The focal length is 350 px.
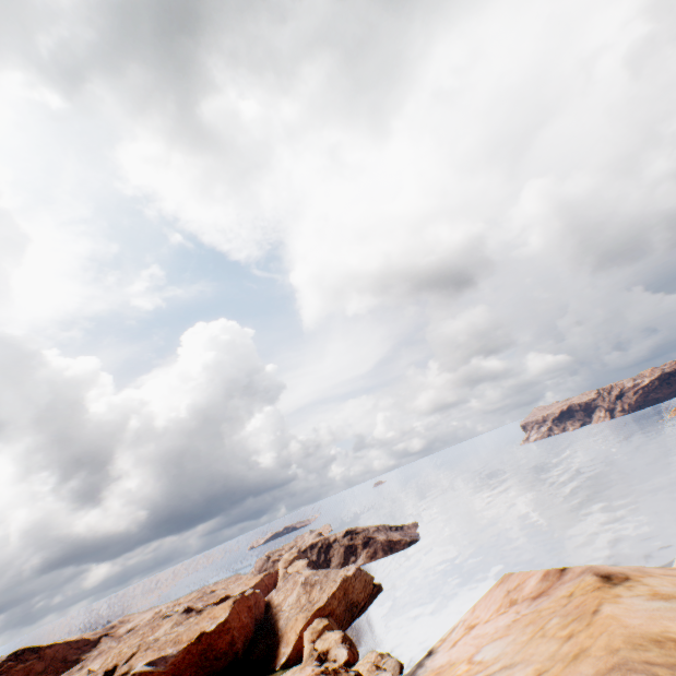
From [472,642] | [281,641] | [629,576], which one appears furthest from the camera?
[281,641]

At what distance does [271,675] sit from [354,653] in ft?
45.6

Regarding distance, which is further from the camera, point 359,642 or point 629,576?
point 359,642

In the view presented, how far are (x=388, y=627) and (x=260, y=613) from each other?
33.4 metres

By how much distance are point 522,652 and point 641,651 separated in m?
1.61

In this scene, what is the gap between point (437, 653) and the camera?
20.6ft

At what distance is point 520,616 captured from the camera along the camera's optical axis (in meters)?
4.93

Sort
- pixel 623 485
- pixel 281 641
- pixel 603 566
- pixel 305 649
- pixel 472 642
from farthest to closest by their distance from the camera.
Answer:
pixel 623 485
pixel 281 641
pixel 305 649
pixel 472 642
pixel 603 566

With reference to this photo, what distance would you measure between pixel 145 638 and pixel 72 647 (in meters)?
23.6

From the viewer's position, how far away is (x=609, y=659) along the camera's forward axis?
2.54 m

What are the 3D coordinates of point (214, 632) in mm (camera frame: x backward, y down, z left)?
(-59311, 49623, 20780)

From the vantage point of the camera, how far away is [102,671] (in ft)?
184

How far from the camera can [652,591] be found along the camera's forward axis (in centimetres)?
380

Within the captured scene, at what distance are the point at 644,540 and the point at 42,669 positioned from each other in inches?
4614

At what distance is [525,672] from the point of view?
127 inches

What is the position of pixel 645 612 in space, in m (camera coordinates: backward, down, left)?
(-3.23, 2.53, -2.85)

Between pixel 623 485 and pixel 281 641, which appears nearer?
pixel 281 641

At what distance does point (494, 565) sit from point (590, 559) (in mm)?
17504

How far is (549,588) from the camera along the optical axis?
5319 mm

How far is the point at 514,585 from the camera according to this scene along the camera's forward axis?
6476mm

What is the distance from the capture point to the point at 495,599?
6.69 m

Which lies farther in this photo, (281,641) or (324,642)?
(281,641)

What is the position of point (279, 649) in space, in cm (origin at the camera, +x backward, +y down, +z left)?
(-6122, 5411, 1025)
